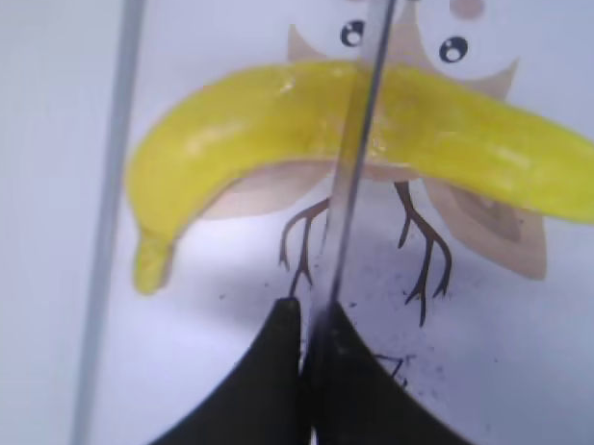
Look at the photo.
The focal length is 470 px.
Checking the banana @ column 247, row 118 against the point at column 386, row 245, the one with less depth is the banana @ column 247, row 118.
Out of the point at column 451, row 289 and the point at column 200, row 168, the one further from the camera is the point at column 451, row 289.
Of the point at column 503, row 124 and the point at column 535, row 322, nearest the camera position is the point at column 503, row 124.
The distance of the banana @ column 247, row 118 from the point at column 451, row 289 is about 11 centimetres.
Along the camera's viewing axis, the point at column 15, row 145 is 20 centimetres out.
